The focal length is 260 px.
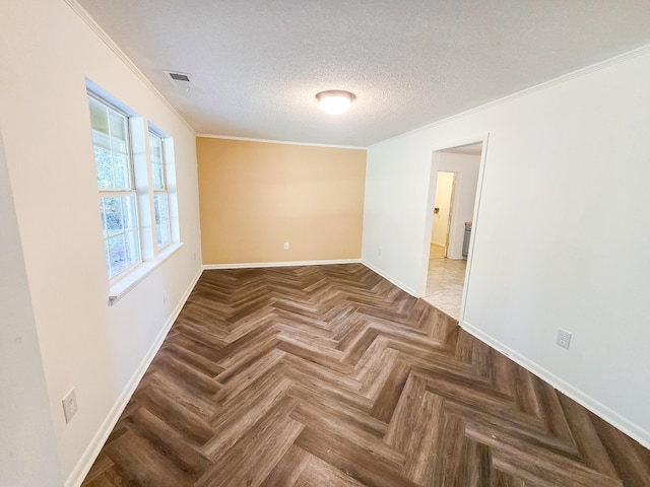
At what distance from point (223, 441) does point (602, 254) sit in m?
2.71

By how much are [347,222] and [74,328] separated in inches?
178

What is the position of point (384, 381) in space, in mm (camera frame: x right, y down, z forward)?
(467, 1091, 2084)

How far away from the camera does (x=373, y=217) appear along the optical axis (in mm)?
5078

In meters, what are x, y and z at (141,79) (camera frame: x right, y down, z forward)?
(-1.46, -1.31, 2.11)

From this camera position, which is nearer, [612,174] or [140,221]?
[612,174]

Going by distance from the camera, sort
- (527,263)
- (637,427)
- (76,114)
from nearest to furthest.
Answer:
(76,114)
(637,427)
(527,263)

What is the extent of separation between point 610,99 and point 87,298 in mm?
3376

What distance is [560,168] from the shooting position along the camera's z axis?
202 cm

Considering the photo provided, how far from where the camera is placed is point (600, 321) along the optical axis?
182 centimetres

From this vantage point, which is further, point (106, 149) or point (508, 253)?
point (508, 253)

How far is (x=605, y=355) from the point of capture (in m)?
1.79

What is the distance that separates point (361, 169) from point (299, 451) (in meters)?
4.69

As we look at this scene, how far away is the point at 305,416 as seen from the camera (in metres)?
1.74

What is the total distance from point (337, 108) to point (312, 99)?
291 millimetres

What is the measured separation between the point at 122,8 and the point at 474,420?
10.2 ft

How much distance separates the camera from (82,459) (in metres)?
1.34

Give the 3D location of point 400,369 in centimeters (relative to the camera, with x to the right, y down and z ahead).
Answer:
(64, 106, 223)

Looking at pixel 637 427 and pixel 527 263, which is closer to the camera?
pixel 637 427

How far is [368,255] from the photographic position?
5.34 m

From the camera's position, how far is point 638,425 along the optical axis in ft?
5.38

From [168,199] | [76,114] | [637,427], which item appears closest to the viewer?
[76,114]

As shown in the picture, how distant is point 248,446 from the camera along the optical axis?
1517 mm
